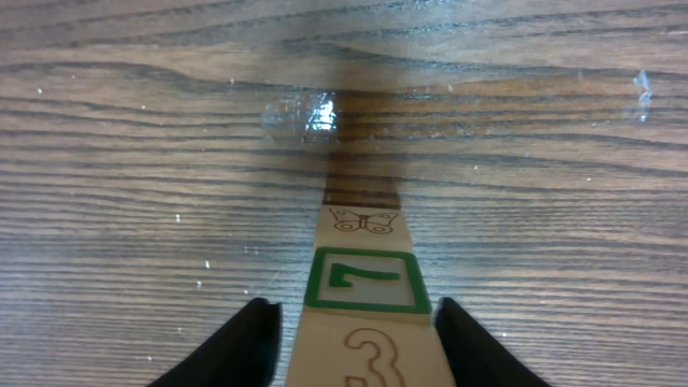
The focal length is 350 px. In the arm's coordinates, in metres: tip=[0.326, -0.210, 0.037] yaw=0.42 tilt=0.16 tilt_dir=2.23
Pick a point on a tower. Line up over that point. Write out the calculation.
Tower: pixel (366, 282)
Spot straight below the gripper: (347, 245)
Error right in the picture ≈ 0.006 m
Error up in the picture ≈ 0.014 m, after correcting for the viewing angle (in raw pixels, the point is below the landing spot)
Picture right, in the arm's axes = (cos(yaw), sin(yaw)) = (cos(0.42), sin(0.42)) = (0.913, 0.408)
Picture up, in the arm's axes = (-sin(yaw), cos(yaw)) = (-0.408, 0.913)
Move = error right · picture right + error up · picture up = 0.006 · (0.913, 0.408) + 0.014 · (-0.408, 0.913) = (0.000, 0.015) m
Target = tip + move = (0.326, -0.210) + (0.000, 0.015) = (0.326, -0.195) m
Length of the move = √(0.000² + 0.015²) = 0.015 m
Lined up before moving (within 0.02 m)? 0.015 < 0.02, so yes
